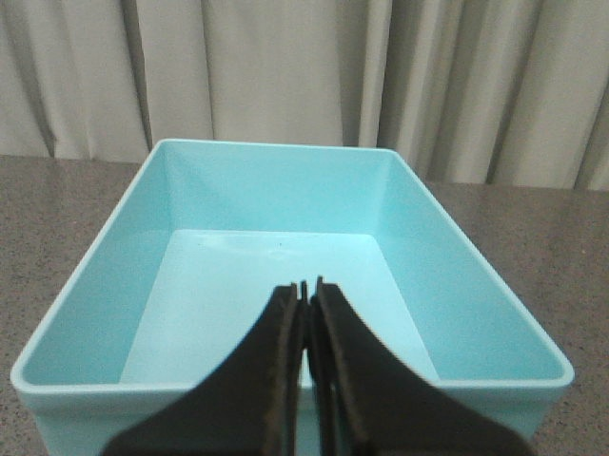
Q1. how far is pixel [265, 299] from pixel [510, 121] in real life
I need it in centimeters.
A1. They're about 49.5 centimeters apart.

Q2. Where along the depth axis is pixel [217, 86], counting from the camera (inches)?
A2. Close to 25.0 inches.

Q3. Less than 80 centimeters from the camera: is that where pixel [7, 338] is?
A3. Yes.

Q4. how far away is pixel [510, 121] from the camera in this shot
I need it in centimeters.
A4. About 69.6 centimeters.

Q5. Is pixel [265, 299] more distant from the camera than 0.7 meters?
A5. No.

